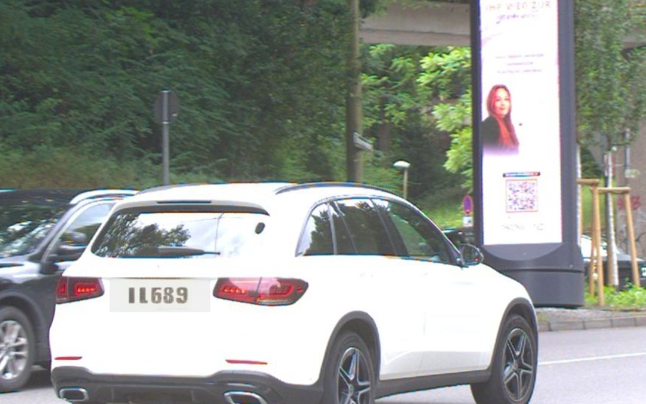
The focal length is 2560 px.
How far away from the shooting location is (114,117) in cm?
3092

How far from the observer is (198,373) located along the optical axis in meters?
14.8

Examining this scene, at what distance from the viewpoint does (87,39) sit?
1255 inches

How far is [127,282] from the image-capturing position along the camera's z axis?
49.5 feet

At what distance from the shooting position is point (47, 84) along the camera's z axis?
30569mm

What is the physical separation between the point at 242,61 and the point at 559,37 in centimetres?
650

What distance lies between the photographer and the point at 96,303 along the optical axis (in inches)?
598

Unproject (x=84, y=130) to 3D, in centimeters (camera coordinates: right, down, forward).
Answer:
(-289, -86, 3089)

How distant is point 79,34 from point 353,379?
53.9 ft

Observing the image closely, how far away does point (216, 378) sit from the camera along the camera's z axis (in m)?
14.7

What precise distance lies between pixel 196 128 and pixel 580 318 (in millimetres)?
5559

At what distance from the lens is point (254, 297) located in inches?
583

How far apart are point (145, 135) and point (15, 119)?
258cm

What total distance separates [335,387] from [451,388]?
1891mm

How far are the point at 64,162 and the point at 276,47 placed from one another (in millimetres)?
7917

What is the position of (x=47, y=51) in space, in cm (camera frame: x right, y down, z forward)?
(-332, -180, 3073)

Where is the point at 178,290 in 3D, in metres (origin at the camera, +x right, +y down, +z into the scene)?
(-0.85, 0.52, 15.01)

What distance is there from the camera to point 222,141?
3394cm
